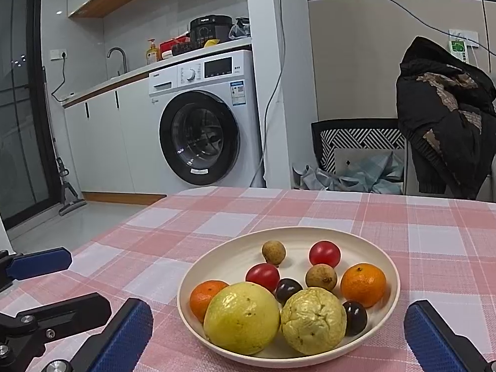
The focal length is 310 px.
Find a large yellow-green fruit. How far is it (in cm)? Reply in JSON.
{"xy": [242, 318], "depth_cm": 19.1}
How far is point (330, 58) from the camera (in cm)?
159.2
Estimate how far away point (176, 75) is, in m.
1.348
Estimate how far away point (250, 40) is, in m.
1.194
